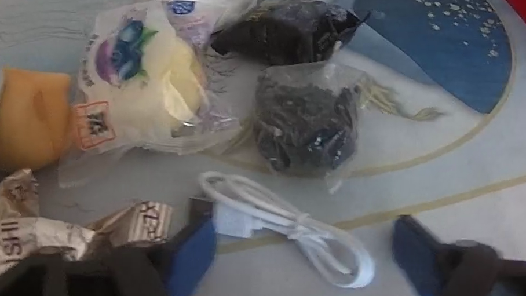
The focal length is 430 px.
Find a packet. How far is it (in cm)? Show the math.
Location: (282, 32)
Endpoints: (225, 29), (353, 35)
Apparent size = √((353 - 225)² + (35 - 29)²) = 128 px
Physical size ≈ 6.7 cm
Distance from the camera = focal length · physical size / apparent size = 430 · 6.7 / 128 = 22.5 cm
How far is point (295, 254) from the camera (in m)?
0.16
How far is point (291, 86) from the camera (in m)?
0.19
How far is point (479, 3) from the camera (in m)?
0.28
